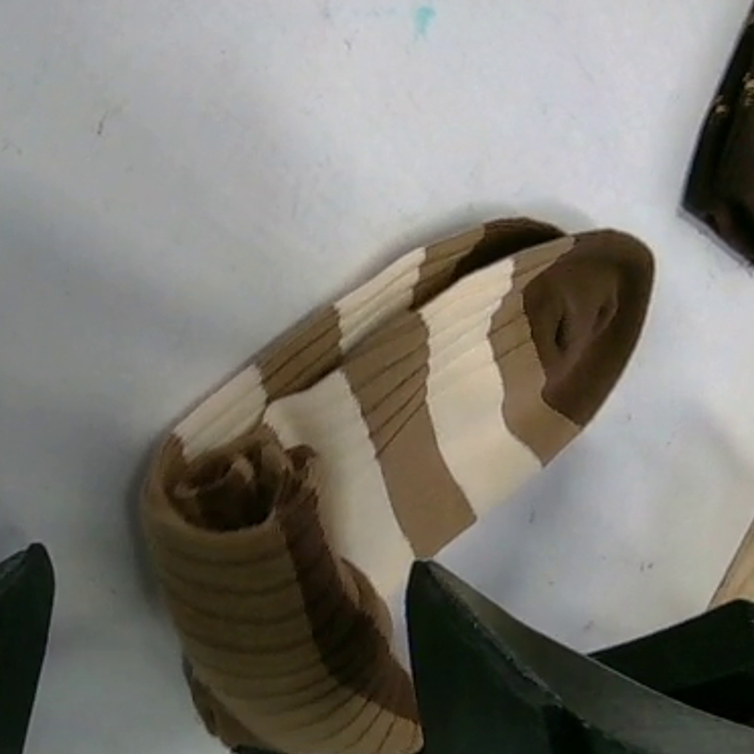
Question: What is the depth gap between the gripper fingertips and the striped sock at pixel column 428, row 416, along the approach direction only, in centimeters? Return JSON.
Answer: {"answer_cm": 6.0}

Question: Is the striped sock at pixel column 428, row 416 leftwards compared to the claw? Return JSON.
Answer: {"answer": false}

